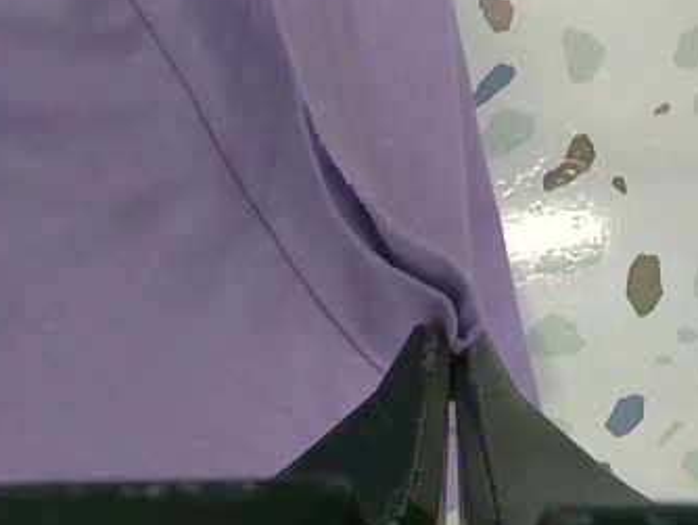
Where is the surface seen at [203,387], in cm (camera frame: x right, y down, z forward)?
(-4.1, 3.6, 24.5)

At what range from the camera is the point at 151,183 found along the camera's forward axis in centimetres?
22.9

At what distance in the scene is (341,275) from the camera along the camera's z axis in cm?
22.9

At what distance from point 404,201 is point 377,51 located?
0.119ft

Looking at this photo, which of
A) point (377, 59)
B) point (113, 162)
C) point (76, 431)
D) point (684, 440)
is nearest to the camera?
point (377, 59)

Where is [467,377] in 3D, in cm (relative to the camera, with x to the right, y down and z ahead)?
(1.7, 1.6, 11.5)

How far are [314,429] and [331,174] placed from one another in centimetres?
8.9

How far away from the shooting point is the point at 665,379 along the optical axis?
26.1cm

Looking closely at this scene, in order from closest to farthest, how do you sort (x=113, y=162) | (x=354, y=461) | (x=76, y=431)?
(x=354, y=461)
(x=113, y=162)
(x=76, y=431)

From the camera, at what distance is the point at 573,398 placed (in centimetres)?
26.0

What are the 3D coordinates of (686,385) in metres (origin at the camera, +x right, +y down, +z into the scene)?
(0.112, 0.041, 0.262)

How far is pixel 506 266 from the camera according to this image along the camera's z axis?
239mm

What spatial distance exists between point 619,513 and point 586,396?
239mm

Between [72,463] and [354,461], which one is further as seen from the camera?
[72,463]

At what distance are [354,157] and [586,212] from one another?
0.278ft

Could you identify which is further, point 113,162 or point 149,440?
point 149,440

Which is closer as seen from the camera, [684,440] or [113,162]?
[113,162]

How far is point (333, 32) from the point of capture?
0.194m

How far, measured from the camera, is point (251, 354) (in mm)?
243

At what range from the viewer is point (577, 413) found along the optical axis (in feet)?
0.858

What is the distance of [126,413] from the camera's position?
0.808ft

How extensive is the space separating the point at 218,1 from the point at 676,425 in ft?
0.639

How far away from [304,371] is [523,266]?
0.237 ft
